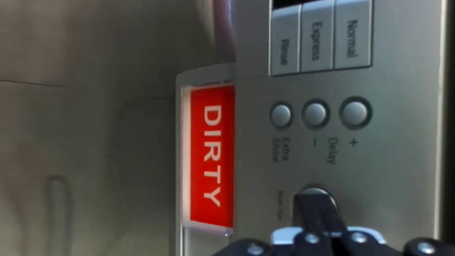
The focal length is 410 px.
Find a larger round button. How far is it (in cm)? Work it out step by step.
Location: (315, 114)
Endpoints: (315, 101), (315, 128)
Span in pixels = 128 - 101 = 27 px
True span ≈ 1.2 cm
Depth = focal length · true span / span in pixels = 410 · 1.2 / 27 = 18.2 cm
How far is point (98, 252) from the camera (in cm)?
33.4
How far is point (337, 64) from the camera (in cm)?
16.8
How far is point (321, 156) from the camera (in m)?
0.174
